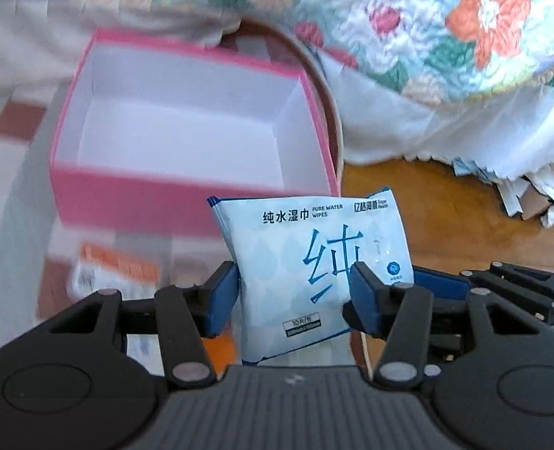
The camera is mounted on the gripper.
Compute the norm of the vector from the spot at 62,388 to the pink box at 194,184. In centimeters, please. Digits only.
24.3
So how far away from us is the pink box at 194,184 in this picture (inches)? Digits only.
11.2
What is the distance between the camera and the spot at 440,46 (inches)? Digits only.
14.3
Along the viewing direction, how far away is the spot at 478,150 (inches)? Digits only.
23.9
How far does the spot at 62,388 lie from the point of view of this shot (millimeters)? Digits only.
53
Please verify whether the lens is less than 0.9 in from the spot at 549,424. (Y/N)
N
